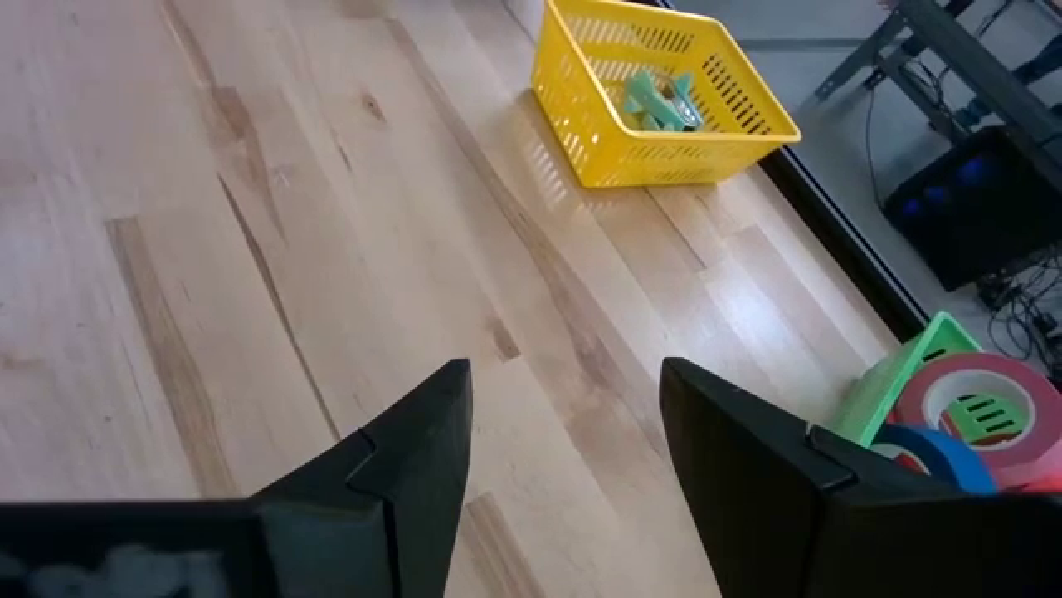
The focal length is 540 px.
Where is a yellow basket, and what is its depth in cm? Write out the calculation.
Pixel: (606, 40)
Edges: (536, 93), (770, 93)
Size in pixels = 770 - 536 = 234 px
Actual size: about 15.5 cm
Distance = focal length * actual size / size in pixels = 540 * 15.5 / 234 = 35.8 cm
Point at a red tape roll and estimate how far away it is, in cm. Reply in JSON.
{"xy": [1023, 459], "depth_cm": 23.9}
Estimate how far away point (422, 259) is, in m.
0.248
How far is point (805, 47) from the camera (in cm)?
306.5
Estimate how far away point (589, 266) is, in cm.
28.9
